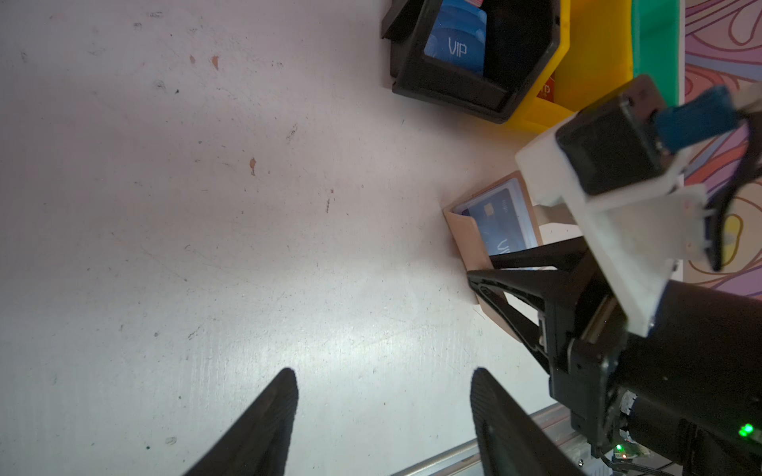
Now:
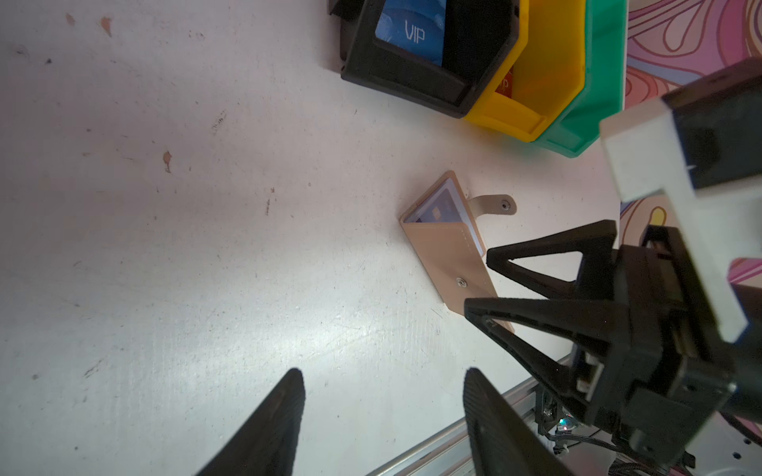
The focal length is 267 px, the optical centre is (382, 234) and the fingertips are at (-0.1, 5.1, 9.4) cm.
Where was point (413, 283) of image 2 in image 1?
[456, 282]
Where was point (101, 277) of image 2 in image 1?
[203, 258]
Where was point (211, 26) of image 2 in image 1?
[288, 56]
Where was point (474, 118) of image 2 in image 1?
[515, 122]
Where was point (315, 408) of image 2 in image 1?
[363, 393]
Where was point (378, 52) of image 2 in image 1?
[425, 67]
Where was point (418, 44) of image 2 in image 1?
[460, 58]
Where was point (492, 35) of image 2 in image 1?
[533, 43]
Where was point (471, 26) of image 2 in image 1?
[511, 38]
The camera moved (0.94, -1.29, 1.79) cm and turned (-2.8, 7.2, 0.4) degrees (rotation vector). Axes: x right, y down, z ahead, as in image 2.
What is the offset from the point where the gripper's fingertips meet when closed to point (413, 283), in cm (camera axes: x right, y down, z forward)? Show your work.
Same point in image 1: (456, 282)
Lens distortion: small
Without the rotation = (456, 282) rotated by (2.8, -7.2, -0.4) degrees = (421, 267)
Disparity in y = 267 - 283 = -16 px
Pixels from centre = 267 - 234 = 33 px
Depth = (focal length * move down - pixels from centre * move ahead) / disparity = (267 * (-1.29) - 33 * 1.79) / (-16) = (-344.43 - 59.07) / (-16) = -403.5 / (-16) = 25.2 cm
Right of the camera: about 2.9 cm
Down from the camera: about 4.4 cm
From the fingertips = (right, down, depth) - fingertips = (2.9, 4.4, 25.2) - (-0.1, 5.1, 9.4) = (3.0, -0.7, 15.8) cm
Would the fingertips close on that exact spot? no
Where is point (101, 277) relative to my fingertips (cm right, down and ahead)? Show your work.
Same point in image 1: (203, 258)
Lens distortion: small
Without the rotation = (203, 258) rotated by (2.8, -7.2, -0.4) degrees = (151, 248)
Disparity in x = 151 - 101 = 50 px
Pixels from centre = 151 - 382 = -231 px
Depth = (focal length * move right - pixels from centre * move ahead) / disparity = (267 * 0.94 - (-231) * 1.79) / 50 = (250.98 - (-413.49)) / 50 = 664.47 / 50 = 13.3 cm
Right of the camera: about -14.1 cm
Down from the camera: about 2.0 cm
From the fingertips = (right, down, depth) - fingertips = (-14.1, 2.0, 13.3) - (-0.1, 5.1, 9.4) = (-14.0, -3.1, 3.9) cm
Would the fingertips close on that exact spot? no
